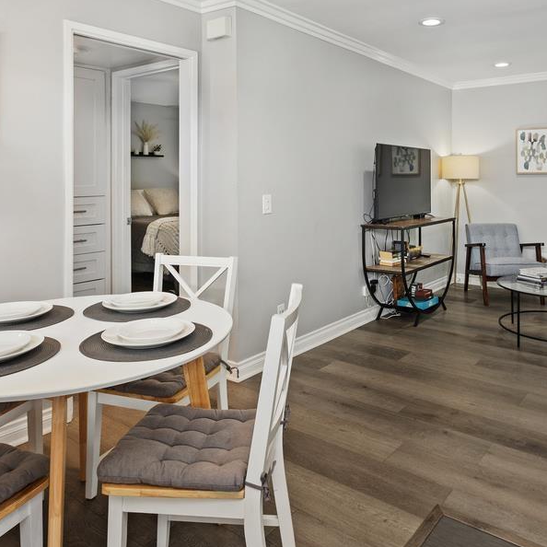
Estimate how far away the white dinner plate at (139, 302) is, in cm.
214.8
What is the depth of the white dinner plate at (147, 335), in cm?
173.9
